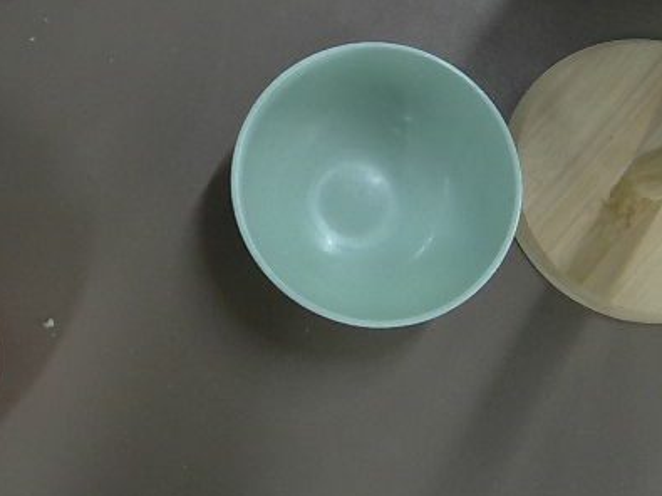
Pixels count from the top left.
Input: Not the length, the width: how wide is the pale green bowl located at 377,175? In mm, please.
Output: 134 millimeters.
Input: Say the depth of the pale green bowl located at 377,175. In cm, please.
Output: 40.5 centimeters.
